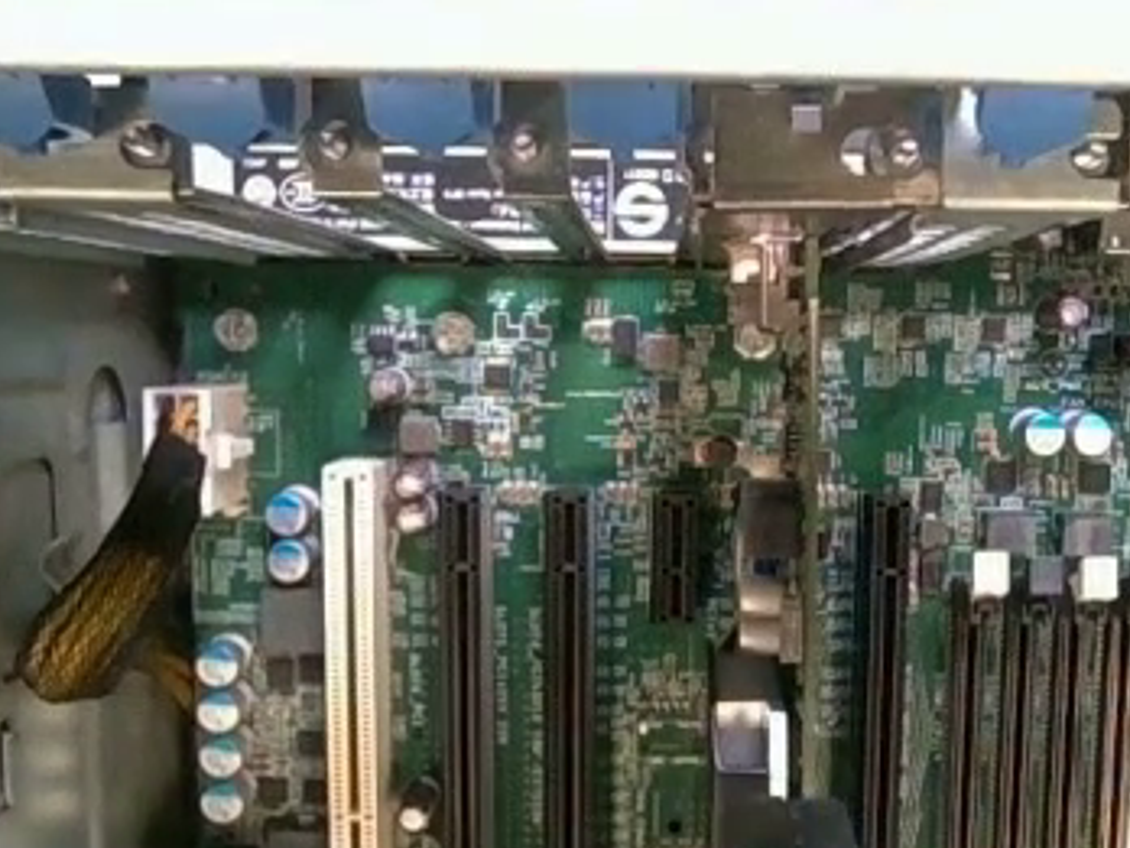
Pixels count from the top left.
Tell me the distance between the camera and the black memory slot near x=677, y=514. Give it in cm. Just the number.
24.8
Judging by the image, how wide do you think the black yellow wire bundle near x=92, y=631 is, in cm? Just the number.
1.2
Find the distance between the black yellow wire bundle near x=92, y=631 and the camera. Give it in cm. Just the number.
18.3
